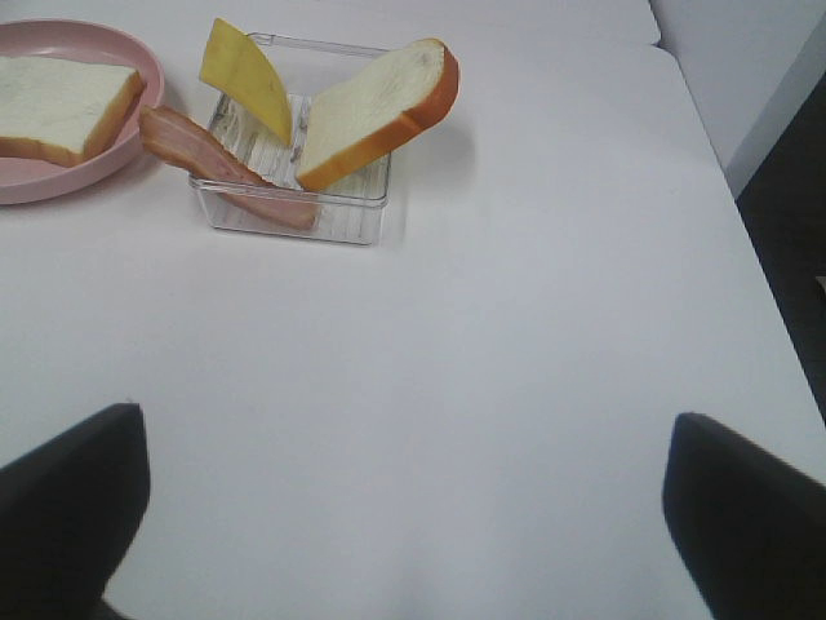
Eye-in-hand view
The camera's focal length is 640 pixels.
Input: In the image seen by the wrist camera, must the arm shift upward or downward to aim at the yellow cheese slice at (236, 67)?
Output: Up
Input: How far left or right should I steer the arm to line up with the plate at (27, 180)? Roughly is fine.
Output: Left by 26 cm
Input: To aim at the bread slice at (405, 91), must I shift up or down in what my camera sees?
Output: Up
